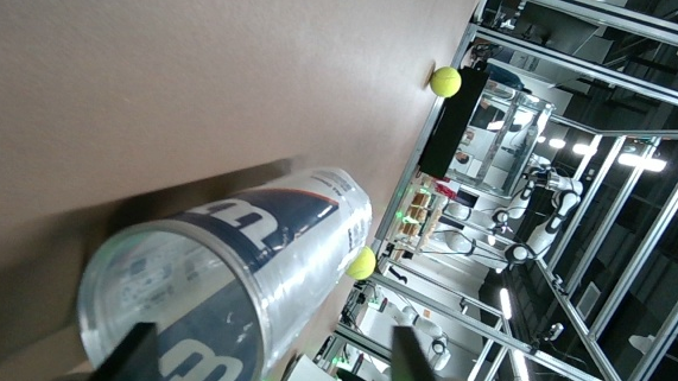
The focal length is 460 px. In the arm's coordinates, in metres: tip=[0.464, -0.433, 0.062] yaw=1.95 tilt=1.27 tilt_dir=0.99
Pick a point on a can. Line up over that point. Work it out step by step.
Can: pixel (196, 285)
Going straight down, the gripper lands at: (138, 281)
Gap right in the image: about 0.013 m
Gap up in the image: about -0.017 m
Image right, in the arm's axes = (cos(yaw), sin(yaw)) = (cos(1.95), sin(1.95)) = (-0.370, 0.929)
Image up, in the arm's axes = (-sin(yaw), cos(yaw)) = (-0.929, -0.370)
Move = gap right * image right + gap up * image up = 0.013 * (-0.370, 0.929) + (-0.017) * (-0.929, -0.370) = (0.011, 0.018) m
Target = tip + move = (0.464, -0.433) + (0.011, 0.018) = (0.475, -0.415) m
Length of the move = sqrt(0.011^2 + 0.018^2) = 0.021 m
Already lined up (within 0.02 m)? 0.021 >= 0.02, so no
